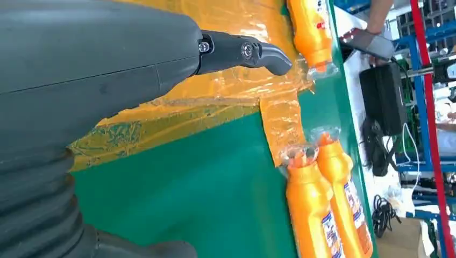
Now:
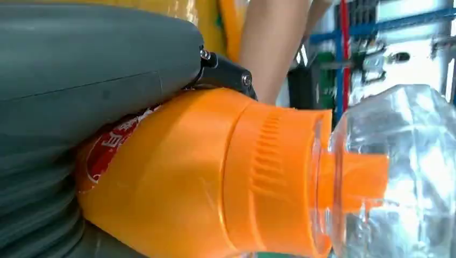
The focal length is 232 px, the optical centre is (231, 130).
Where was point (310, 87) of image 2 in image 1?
[391, 88]
